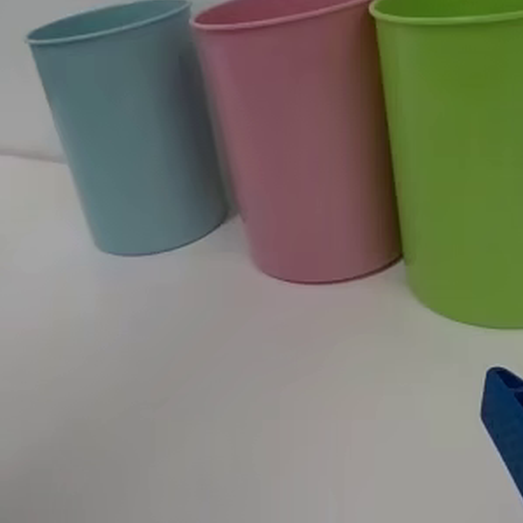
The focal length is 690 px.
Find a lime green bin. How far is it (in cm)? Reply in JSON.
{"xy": [504, 123], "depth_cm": 39.9}
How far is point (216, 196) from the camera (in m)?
0.71
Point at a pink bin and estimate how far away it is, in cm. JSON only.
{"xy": [299, 97], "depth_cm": 48.7}
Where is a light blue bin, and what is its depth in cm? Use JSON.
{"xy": [130, 112], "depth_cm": 60.7}
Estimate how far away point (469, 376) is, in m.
0.44
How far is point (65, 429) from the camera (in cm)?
47.7
